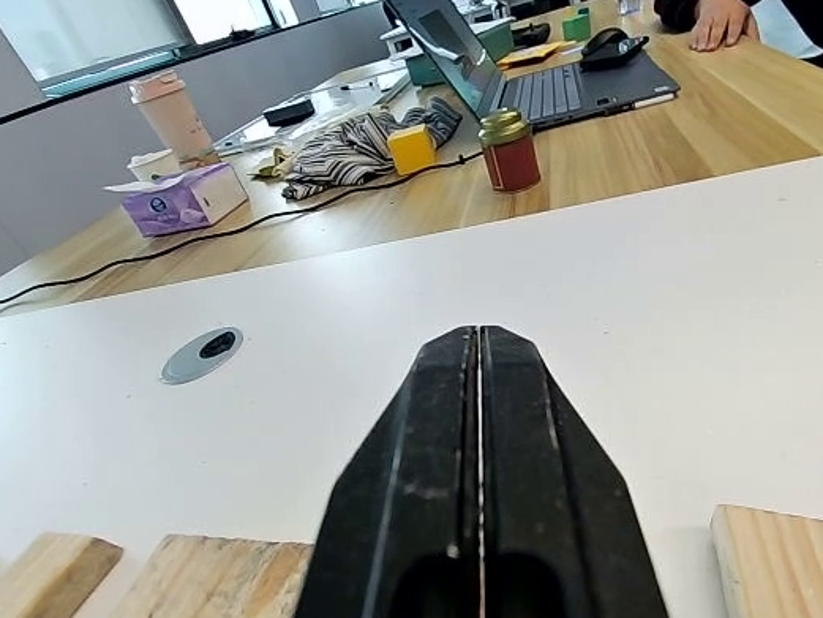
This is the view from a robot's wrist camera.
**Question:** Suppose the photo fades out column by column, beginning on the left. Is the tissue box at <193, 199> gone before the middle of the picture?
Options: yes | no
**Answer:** yes

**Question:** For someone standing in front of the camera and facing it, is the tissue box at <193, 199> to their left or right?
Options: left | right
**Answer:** right

